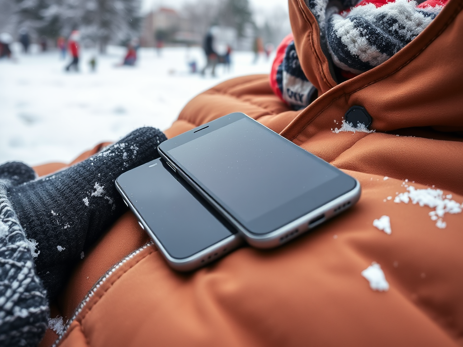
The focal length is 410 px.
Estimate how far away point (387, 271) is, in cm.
23.4
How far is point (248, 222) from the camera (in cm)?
25.2
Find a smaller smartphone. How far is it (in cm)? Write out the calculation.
Location: (176, 216)
Endpoints: (126, 171), (219, 256)
Size in the image = √((219 - 126)² + (256 - 171)²) = 126 px
Real size ≈ 8.7 cm
Depth = focal length · real size / size in the image = 410 · 8.7 / 126 = 28.3 cm
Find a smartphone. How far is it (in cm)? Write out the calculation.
Location: (259, 179)
Endpoints: (165, 141), (341, 211)
Size in the image = √((341 - 165)² + (211 - 141)²) = 189 px
Real size ≈ 12.9 cm
Depth = focal length · real size / size in the image = 410 · 12.9 / 189 = 28.0 cm
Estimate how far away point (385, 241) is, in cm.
24.1
